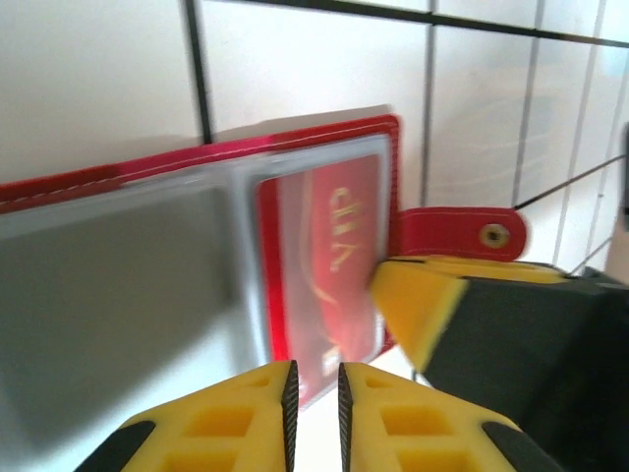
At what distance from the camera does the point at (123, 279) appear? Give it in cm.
approximately 9.0 cm
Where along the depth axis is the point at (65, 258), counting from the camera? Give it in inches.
approximately 3.2 in
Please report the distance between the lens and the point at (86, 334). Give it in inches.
approximately 3.4 in
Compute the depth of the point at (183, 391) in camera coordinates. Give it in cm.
approximately 10.8 cm
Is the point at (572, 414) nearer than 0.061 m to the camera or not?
nope
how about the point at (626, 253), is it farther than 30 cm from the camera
yep
